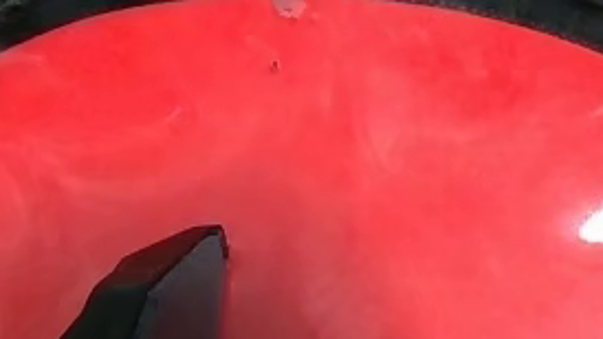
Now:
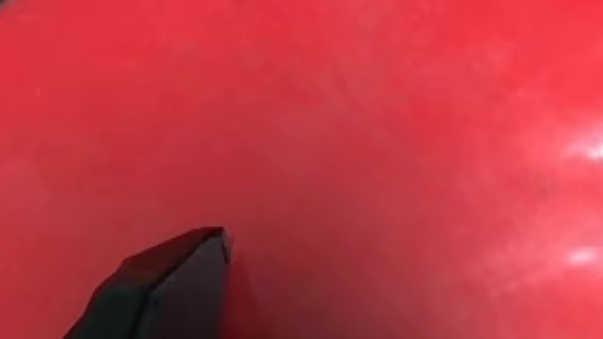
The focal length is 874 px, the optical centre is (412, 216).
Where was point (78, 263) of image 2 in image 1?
[264, 184]
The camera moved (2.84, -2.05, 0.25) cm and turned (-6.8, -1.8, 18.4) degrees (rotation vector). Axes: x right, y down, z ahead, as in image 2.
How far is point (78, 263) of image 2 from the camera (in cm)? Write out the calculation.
In image 1: (264, 184)
Lens distortion: small
Corrected for the turn = (264, 184) rotated by (6.8, 1.8, -18.4) degrees = (271, 126)
Shift in x = 271 - 78 = 193 px
Pixels from centre = 271 - 412 = -141 px
Depth = (focal length * move right - pixels from centre * move ahead) / shift = (874 * 2.84 - (-141) * 0.25) / 193 = (2482.16 - (-35.25)) / 193 = 2517.41 / 193 = 13.0 cm
